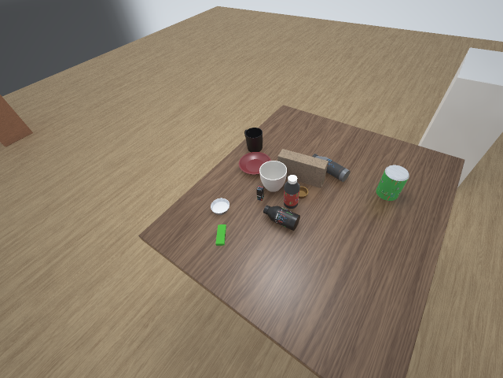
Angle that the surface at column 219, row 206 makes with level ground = 1°
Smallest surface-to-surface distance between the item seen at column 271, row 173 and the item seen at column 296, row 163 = 11 mm
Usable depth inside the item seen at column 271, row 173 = 82 mm
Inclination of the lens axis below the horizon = 48°
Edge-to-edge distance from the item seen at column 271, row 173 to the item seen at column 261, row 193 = 17 mm
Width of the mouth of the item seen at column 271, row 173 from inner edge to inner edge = 94 mm
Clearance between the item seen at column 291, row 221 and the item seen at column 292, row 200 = 32 mm
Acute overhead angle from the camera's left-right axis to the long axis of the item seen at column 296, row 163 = 27°
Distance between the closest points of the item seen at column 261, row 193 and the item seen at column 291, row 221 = 49 mm
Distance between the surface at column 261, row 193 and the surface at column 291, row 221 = 158 mm
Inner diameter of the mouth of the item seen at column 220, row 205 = 66 mm
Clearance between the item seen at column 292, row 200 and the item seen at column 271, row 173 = 29 mm
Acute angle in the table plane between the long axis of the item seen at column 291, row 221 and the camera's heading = 54°
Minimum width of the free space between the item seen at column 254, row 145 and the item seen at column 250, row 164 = 13 mm
